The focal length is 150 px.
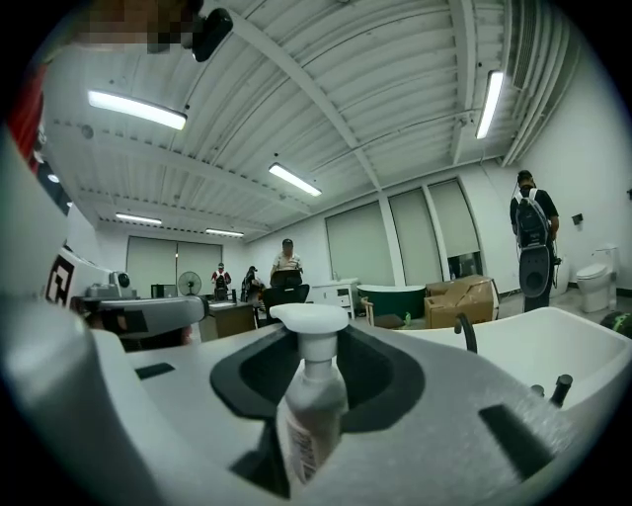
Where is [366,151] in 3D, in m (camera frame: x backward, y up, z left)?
(-2.211, 1.672, -0.848)

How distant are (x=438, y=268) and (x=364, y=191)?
2.325 meters

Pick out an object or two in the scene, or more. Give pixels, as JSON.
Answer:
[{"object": "white pump bottle", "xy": [308, 400]}]

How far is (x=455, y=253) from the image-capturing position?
2.307 metres

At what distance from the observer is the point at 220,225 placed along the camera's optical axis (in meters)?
4.425

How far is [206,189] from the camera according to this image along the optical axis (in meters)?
2.541

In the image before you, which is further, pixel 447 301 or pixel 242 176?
pixel 242 176

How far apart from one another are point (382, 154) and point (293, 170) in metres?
1.643

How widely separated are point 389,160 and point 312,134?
1.570 meters

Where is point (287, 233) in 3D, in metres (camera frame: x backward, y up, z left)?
(-4.973, 0.536, 0.996)

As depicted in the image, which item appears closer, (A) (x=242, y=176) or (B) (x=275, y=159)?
(B) (x=275, y=159)

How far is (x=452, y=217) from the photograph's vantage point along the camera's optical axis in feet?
7.743

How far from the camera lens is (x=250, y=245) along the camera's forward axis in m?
6.403

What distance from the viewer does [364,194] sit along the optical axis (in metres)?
3.281

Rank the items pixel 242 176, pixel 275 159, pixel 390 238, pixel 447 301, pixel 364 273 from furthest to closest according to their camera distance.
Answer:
pixel 364 273 → pixel 390 238 → pixel 242 176 → pixel 275 159 → pixel 447 301

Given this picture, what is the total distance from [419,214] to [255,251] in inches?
233.90

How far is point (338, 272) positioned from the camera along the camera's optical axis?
383.9 centimetres

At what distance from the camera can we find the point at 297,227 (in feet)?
15.499
